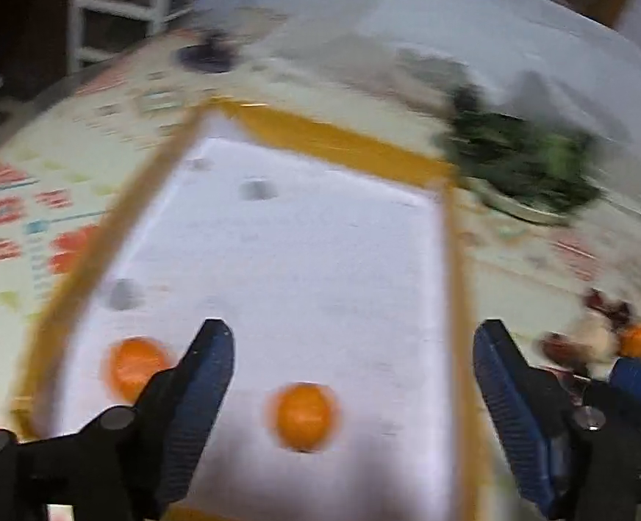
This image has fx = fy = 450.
distance from camera to pixel (x=377, y=28) (cm): 53.2
est. distance pixel (x=205, y=461) to pixel (x=241, y=480) (cm): 2.0
pixel (x=162, y=351) observed depth (cm): 21.8
measured distance pixel (x=223, y=277) to pixel (x=377, y=28) (cm): 41.7
line length pixel (x=162, y=351) to pixel (x=327, y=463) (cm): 10.4
camera depth of pixel (x=241, y=480) (cm): 20.9
